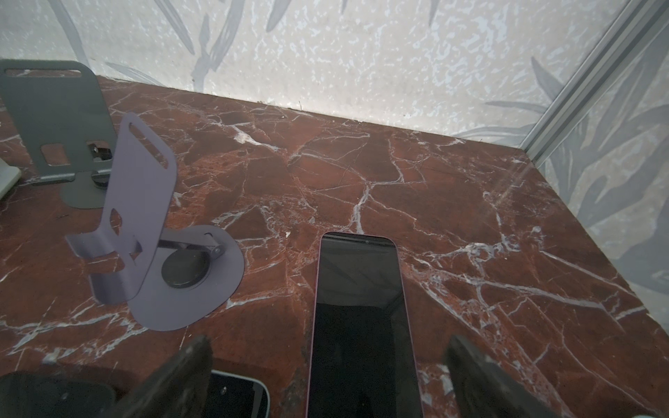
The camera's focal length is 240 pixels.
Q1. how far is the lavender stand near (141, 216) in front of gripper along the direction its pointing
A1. About 4.7 cm.

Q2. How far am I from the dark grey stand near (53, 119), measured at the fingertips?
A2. About 25.1 cm.

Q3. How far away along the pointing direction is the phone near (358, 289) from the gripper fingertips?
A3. About 7.9 cm.

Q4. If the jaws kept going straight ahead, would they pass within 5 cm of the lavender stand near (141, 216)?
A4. No.

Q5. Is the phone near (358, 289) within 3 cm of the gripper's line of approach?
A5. No.

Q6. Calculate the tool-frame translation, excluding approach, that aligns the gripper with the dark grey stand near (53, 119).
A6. Left by 20.9 cm, up by 6.7 cm.

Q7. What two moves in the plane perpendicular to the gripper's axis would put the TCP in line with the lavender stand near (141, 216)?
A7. Left by 9.9 cm, up by 3.0 cm.

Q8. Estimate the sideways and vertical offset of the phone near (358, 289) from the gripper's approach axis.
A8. Right by 2.4 cm, down by 4.8 cm.

